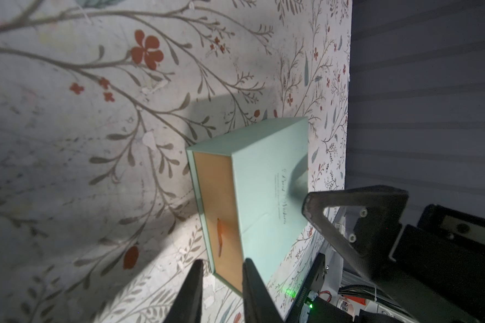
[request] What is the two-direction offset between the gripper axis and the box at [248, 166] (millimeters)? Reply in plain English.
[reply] To center the box at [248, 166] on the tool axis, the gripper moves 13mm right and 46mm up.
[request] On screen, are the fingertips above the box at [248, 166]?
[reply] No.
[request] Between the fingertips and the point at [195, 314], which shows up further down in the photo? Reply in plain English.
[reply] The point at [195, 314] is further down in the photo.
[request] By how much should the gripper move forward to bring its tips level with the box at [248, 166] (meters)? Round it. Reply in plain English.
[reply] Measured along the approach axis, the fingertips are short of the box at [248, 166] by 0.02m.
